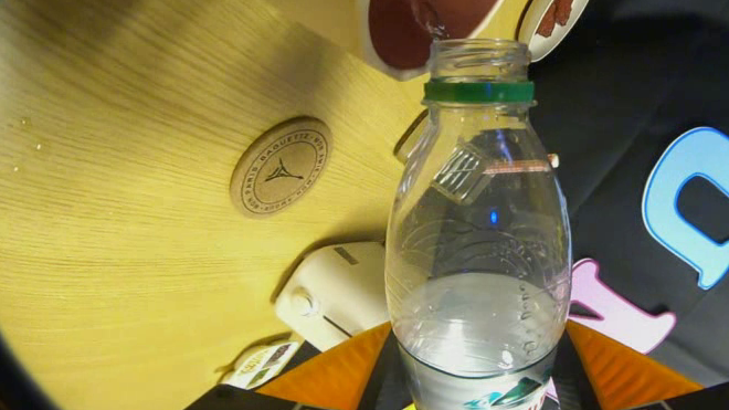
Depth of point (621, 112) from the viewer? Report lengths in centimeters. Approx. 53.1 cm.
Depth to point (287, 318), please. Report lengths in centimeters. Approx. 38.0 cm.
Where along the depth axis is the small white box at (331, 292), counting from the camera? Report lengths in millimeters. Approx. 357 mm.
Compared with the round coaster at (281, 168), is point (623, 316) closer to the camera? No.
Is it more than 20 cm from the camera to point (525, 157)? No.
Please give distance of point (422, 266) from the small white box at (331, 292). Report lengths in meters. Approx. 0.275 m.
